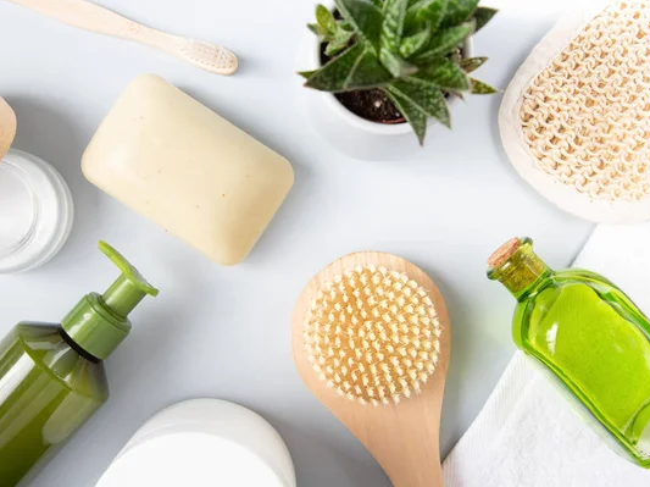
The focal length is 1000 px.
<question>How long is the bar of soap near 187,170 from one end to the other (millimeters)? Roughly is fine.</question>
<answer>about 89 mm</answer>
<question>From this photo, how wide is the bottle neck near 521,271 (millimeters)? Roughly is fine.</question>
<answer>about 20 mm</answer>
<question>Planning a pinch grasp: is the pump bottle cap near 107,309 narrower than the 10 mm finger gap?</question>
<answer>no</answer>
<question>Set the gripper width for the bar of soap near 187,170: how wide is it (millimeters)? Roughly is fine.</question>
<answer>about 57 mm</answer>
